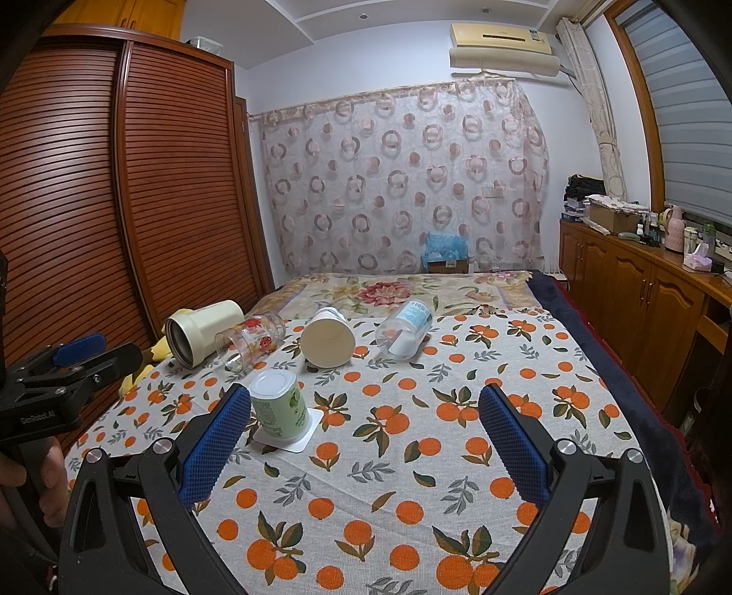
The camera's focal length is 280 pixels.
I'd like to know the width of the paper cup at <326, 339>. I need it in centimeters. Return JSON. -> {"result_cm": 7}
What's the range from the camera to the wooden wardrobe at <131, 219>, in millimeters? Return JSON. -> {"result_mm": 685}
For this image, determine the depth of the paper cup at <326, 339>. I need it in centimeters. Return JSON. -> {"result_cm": 36}
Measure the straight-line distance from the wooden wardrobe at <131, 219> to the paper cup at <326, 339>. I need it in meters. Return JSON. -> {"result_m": 0.89}
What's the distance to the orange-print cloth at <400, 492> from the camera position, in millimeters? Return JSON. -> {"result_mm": 188}
